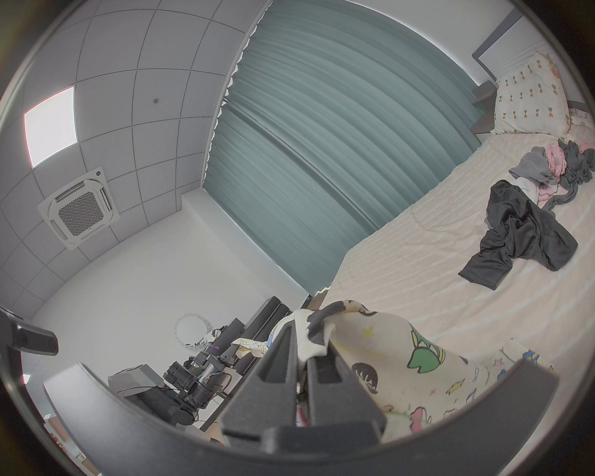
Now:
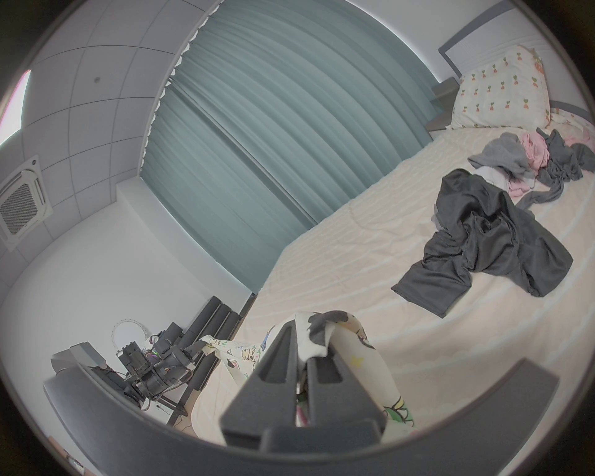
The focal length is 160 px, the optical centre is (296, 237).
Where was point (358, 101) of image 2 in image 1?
[408, 111]
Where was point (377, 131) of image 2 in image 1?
[429, 138]
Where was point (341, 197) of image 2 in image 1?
[399, 202]
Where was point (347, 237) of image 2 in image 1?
[414, 239]
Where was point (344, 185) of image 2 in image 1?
[402, 191]
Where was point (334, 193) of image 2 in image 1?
[392, 198]
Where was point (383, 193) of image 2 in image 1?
[442, 198]
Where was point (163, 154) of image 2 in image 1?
[226, 167]
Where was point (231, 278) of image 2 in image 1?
[290, 280]
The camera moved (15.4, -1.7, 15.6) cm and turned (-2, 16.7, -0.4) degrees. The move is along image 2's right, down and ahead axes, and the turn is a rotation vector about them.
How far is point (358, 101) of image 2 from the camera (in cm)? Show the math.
In image 1: (408, 111)
Lens distortion: too large to triangulate
Depth by eye ≈ 94.5 cm
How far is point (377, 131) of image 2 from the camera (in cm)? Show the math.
In image 1: (429, 138)
Lens distortion: too large to triangulate
Depth by eye ≈ 102.4 cm
